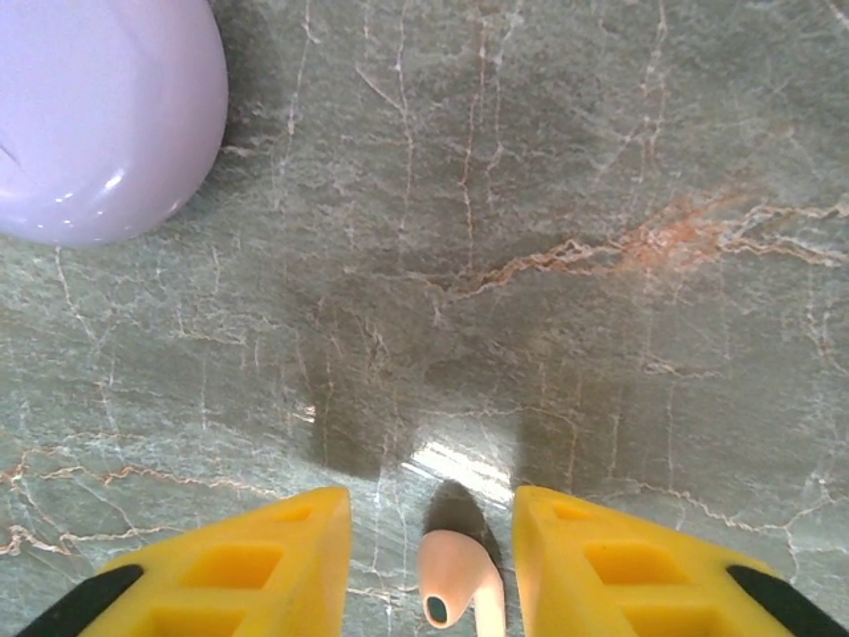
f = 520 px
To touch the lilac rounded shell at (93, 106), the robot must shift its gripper 4 centimetres to the left, 7 centimetres up and 0 centimetres forward.
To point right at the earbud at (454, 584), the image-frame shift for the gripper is down.
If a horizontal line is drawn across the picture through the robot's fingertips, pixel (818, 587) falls below it.
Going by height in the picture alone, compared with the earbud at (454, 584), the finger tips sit higher.
